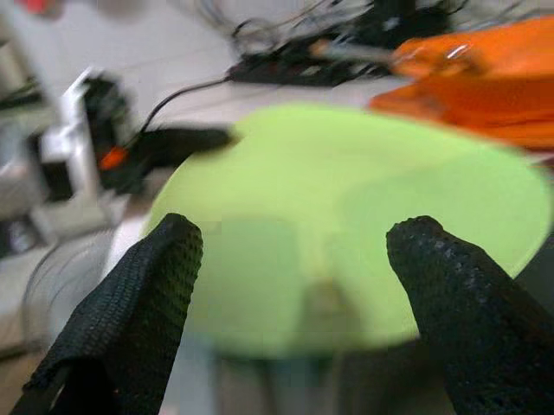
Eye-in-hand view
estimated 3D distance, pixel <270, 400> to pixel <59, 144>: 20.6 cm
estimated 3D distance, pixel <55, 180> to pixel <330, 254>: 19.4 cm
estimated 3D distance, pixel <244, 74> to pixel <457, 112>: 42.4 cm
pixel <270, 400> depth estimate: 13.6 cm
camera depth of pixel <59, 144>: 22.9 cm
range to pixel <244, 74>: 62.9 cm
